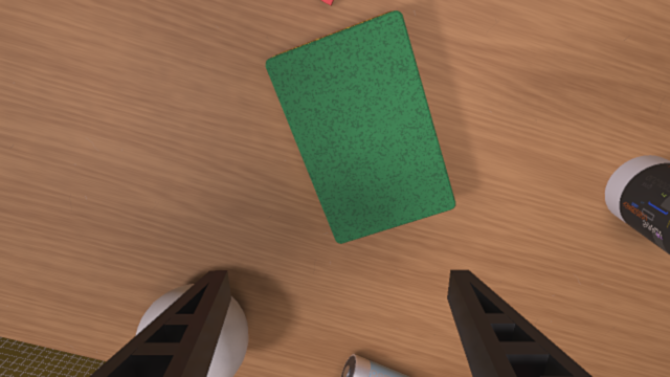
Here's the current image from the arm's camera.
Query: please estimate depth for the sponge located at (363,127)
1. 23 cm 2. 44 cm 3. 12 cm 4. 6 cm
Result: 1
Query: Camera-to-surface at (153,284) range?
1. 30 cm 2. 61 cm
Result: 1
Query: How far away does the surface at (417,149) sit from the point where this was shot?
1. 15 cm 2. 23 cm
Result: 2
Query: Tell me how far into the scene the surface at (546,143) sits, measured from the camera.
1. 53 cm 2. 26 cm
Result: 2
Query: Please compare the surface at (41,20) and the surface at (5,200) and say which is nearer to the camera.
1. the surface at (5,200) 2. the surface at (41,20)
Result: 2
Query: depth of the surface at (640,51)
1. 24 cm 2. 42 cm
Result: 1
